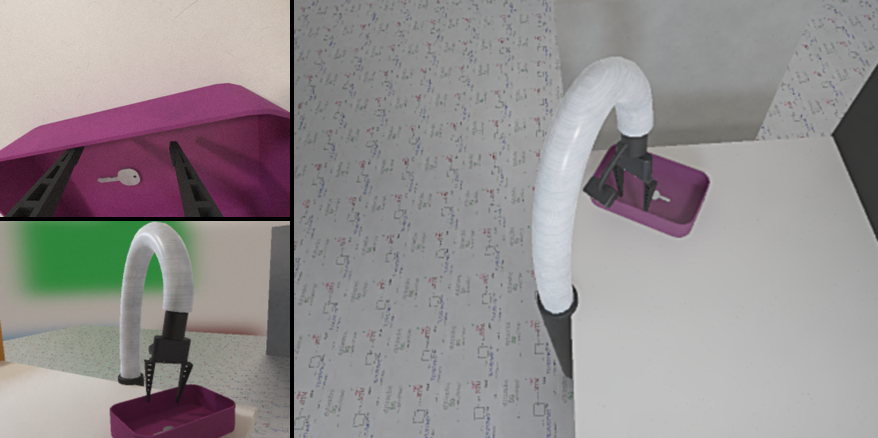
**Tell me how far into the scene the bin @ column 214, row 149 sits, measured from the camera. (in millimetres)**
157 millimetres

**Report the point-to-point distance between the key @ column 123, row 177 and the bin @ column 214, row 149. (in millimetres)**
108 millimetres

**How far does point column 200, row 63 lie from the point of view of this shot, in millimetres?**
129 millimetres

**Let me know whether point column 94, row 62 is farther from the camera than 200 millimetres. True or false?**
False

